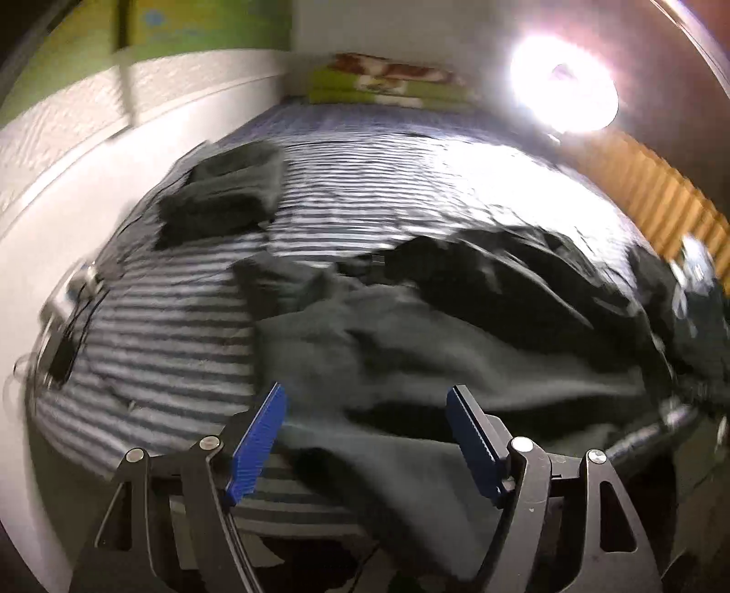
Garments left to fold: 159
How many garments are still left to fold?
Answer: There are 159 garments left to fold.
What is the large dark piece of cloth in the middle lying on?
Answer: It is lying on the striped cover of the bed.
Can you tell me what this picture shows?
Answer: A two-fingered gripper is held in front of a bed with a striped cover, where dark cloth items are lying around and a bright light shines at the upper right.
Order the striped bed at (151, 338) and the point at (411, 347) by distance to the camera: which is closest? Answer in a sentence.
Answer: In this photo, of the striped bed at (151, 338) and the point at (411, 347), the one closer to the camera is the point at (411, 347).
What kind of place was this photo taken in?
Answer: A bedroom
